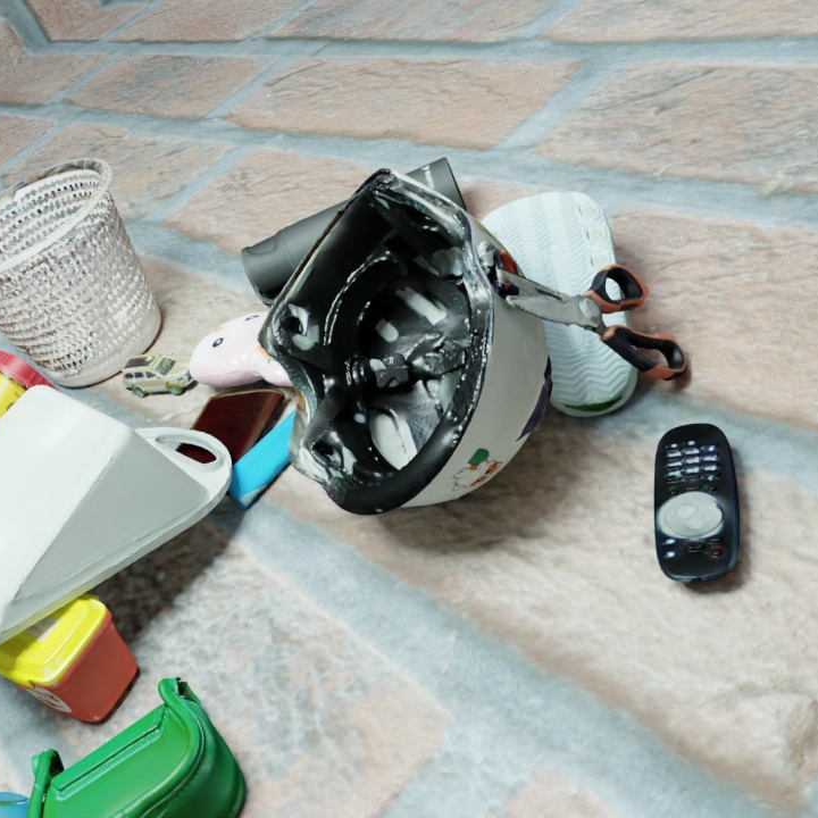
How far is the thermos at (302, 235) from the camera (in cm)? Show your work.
Edge pixels: (249, 279), (453, 177)
True span across the line of sight ≈ 24.6 cm
Span in pixels = sqrt((453 - 249)^2 + (279 - 177)^2) = 228 px
Focal length ≈ 1040 px
Distance from the camera = focal length * true span / span in pixels = 1040 * 24.6 / 228 = 112.2 cm
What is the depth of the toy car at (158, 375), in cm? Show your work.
Edge pixels: (122, 381), (192, 377)
True span across the line of sight ≈ 7.5 cm
Span in pixels = sqrt((192 - 122)^2 + (381 - 377)^2) = 70 px
Distance from the camera = focal length * true span / span in pixels = 1040 * 7.5 / 70 = 111.4 cm
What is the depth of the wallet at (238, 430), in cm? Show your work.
Edge pixels: (179, 452), (284, 395)
True span across the line of sight ≈ 11.1 cm
Span in pixels = sqrt((284 - 179)^2 + (452 - 395)^2) = 119 px
Distance from the camera = focal length * true span / span in pixels = 1040 * 11.1 / 119 = 97.0 cm
